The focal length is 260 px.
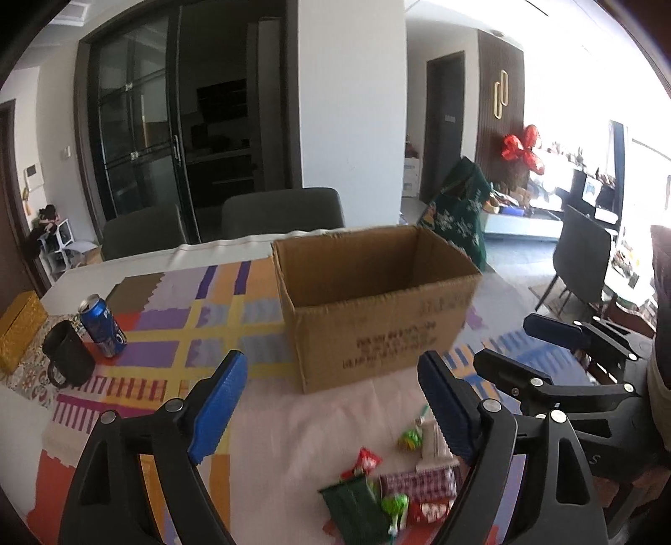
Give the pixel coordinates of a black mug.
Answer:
(67, 361)

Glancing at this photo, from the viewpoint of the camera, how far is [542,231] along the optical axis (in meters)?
2.15

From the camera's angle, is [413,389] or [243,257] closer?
[413,389]

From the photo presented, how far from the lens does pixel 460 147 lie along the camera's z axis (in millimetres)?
2249

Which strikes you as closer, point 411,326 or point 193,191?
point 411,326

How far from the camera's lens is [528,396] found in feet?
0.27

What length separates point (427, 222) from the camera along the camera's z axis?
0.47 m

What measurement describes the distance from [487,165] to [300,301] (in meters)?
2.65

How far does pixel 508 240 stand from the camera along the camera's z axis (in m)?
2.39

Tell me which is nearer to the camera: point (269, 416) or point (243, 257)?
point (269, 416)

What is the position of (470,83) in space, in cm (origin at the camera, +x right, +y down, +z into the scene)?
(137.4, -200.7, 168.6)

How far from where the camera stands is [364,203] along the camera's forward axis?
1.49 meters

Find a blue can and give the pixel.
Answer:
(103,325)

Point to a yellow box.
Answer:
(17, 327)

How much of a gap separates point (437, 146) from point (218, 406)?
12.467 ft

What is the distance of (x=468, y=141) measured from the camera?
206.7 centimetres

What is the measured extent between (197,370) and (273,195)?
0.55m

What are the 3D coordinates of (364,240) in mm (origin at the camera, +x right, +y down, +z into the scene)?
(46, -64, 365)

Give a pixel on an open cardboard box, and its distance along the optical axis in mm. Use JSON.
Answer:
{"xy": [378, 331], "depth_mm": 268}

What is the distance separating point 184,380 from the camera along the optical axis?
0.32 m

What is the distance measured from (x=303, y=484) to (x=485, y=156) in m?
2.82
